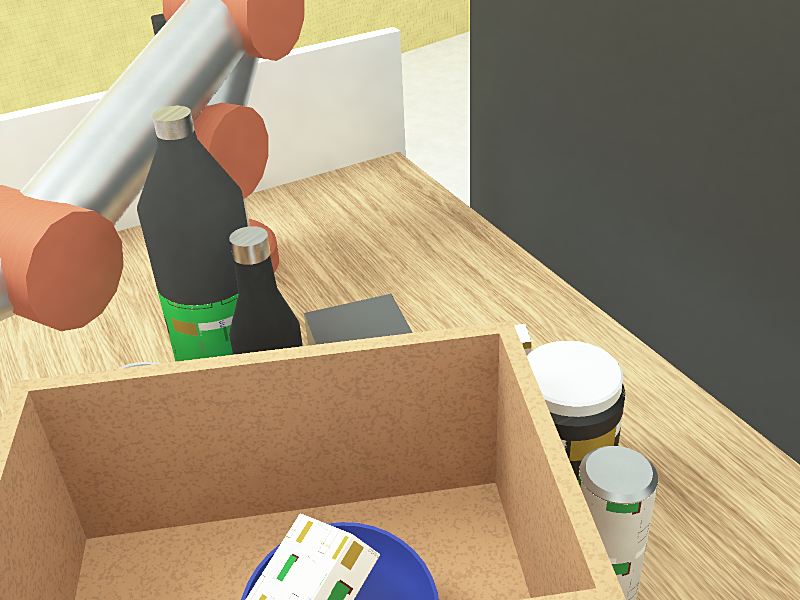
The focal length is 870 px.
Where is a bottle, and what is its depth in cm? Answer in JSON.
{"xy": [191, 237], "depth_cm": 70.5}
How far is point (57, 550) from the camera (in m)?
0.66
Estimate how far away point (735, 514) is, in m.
0.73
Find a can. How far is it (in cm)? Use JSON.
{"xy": [621, 507], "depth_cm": 58.2}
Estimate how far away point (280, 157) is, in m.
1.22
